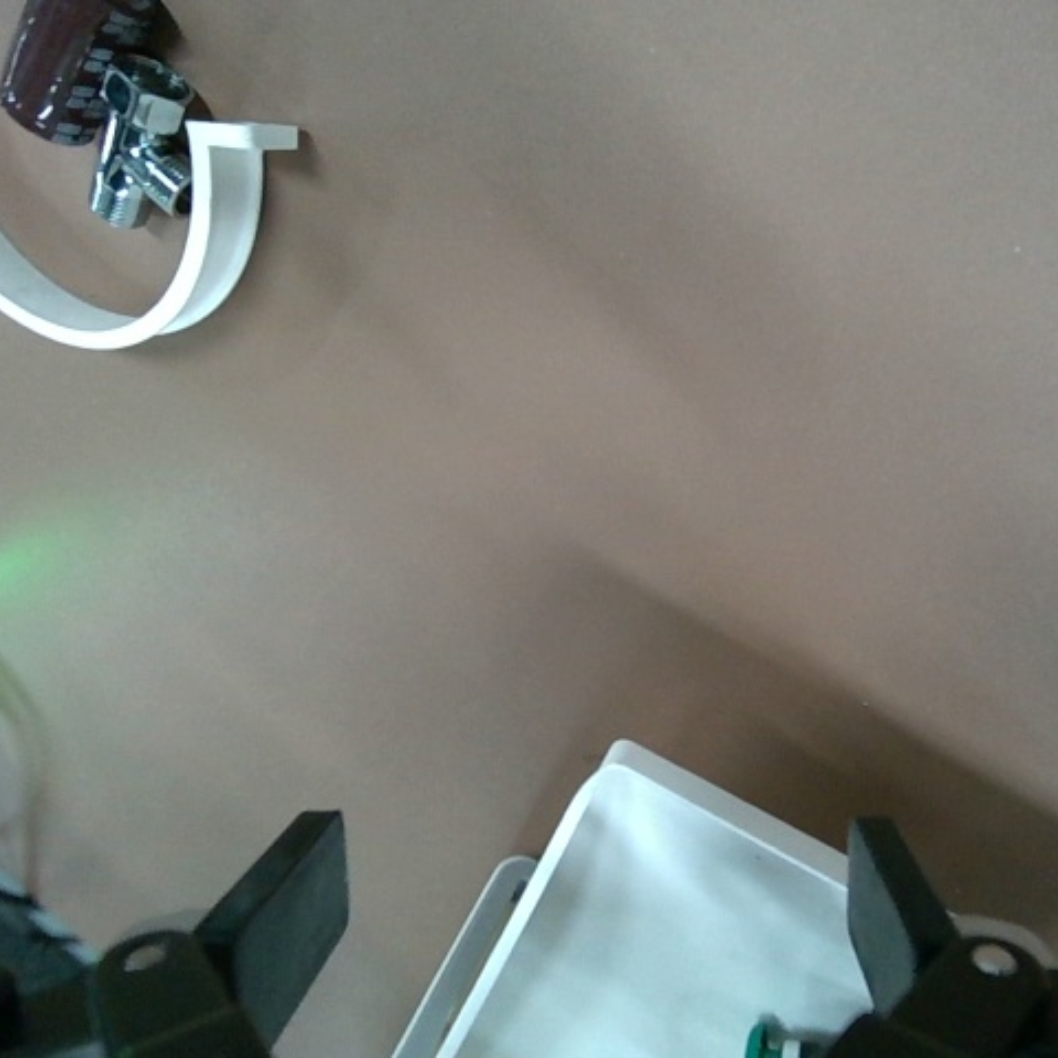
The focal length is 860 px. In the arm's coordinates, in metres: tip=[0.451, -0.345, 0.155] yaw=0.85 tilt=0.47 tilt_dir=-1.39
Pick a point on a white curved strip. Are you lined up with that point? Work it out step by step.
White curved strip: pixel (225, 148)
Where the gripper would land: (755, 522)
Gap right in the picture ~ -0.178 m
Gap up in the picture ~ 0.125 m
Picture right, in the arm's axes = (cos(yaw), sin(yaw)) = (cos(0.85), sin(0.85)) = (0.660, 0.751)
Picture up, in the arm's axes = (-sin(yaw), cos(yaw)) = (-0.751, 0.660)
Move = gap right * picture right + gap up * picture up = -0.178 * (0.660, 0.751) + 0.125 * (-0.751, 0.660) = (-0.211, -0.051) m
Goal = tip + move = (0.451, -0.345) + (-0.211, -0.051) = (0.240, -0.396) m
Distance to move = sqrt((-0.211)**2 + (-0.051)**2) = 0.217 m
Lined up (within 0.02 m)? 0.217 >= 0.02, so no
